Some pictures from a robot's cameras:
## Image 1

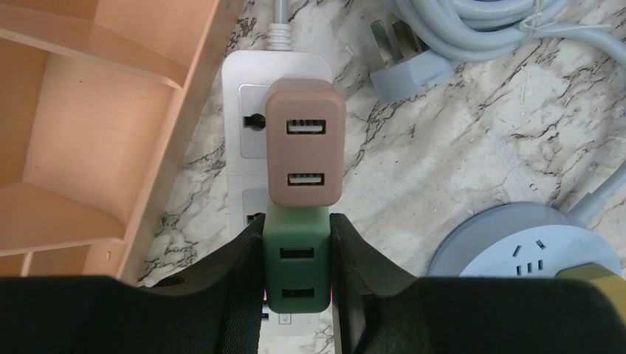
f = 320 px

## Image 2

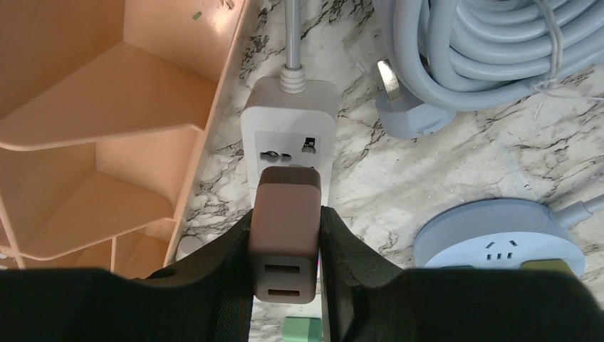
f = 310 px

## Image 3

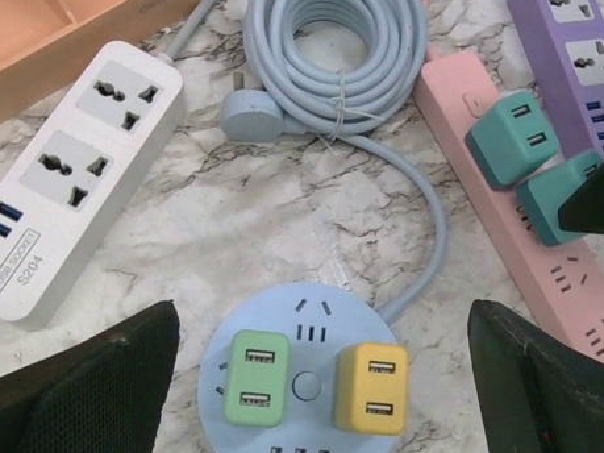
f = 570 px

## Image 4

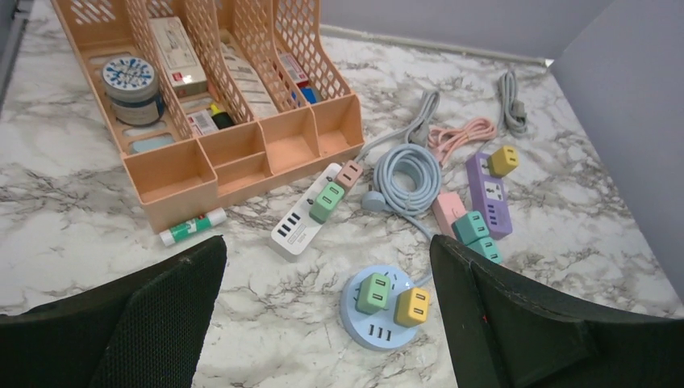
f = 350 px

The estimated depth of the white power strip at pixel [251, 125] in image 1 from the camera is 5.7 inches.
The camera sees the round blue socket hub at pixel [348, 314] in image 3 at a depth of 11.9 inches.
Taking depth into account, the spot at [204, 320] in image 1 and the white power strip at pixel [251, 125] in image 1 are 3.9 inches apart.
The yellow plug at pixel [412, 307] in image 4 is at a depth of 16.6 inches.
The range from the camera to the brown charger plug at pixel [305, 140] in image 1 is 4.0 inches.
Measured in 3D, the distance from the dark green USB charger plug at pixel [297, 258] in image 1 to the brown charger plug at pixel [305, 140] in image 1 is 1.8 inches.
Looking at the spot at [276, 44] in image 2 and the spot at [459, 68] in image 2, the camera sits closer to the spot at [459, 68] in image 2.
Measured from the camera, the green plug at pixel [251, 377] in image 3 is 9.5 inches away.
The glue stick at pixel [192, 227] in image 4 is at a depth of 17.3 inches.
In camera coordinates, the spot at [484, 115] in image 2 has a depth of 6.7 inches.
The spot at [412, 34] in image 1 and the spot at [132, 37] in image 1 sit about 5.3 inches from each other.
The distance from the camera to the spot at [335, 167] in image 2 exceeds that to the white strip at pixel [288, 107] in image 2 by 2.4 inches.
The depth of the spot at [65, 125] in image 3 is 12.1 inches.
